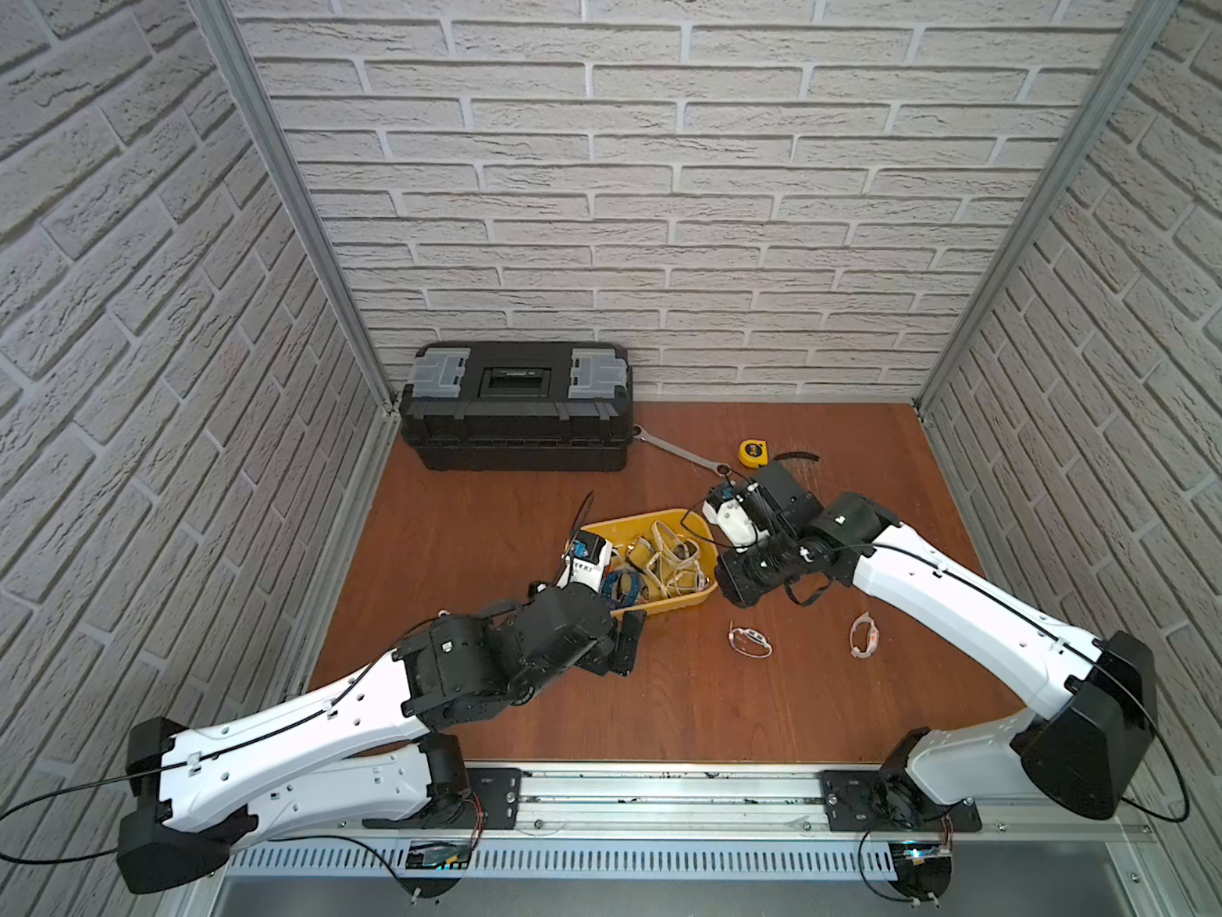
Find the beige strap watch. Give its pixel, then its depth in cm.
(677, 558), 95.4 cm
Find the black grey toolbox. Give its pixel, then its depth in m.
(489, 405), 0.978 m
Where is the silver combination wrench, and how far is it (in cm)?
(640, 433), 116.2 cm
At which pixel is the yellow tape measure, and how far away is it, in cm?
(753, 452), 111.0 cm
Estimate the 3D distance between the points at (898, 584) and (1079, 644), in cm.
13.1
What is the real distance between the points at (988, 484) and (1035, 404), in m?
0.187
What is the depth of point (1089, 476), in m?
0.824
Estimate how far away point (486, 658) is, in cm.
47.5
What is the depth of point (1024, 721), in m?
0.516
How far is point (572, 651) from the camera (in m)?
0.496
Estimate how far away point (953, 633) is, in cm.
48.6
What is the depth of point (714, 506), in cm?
73.5
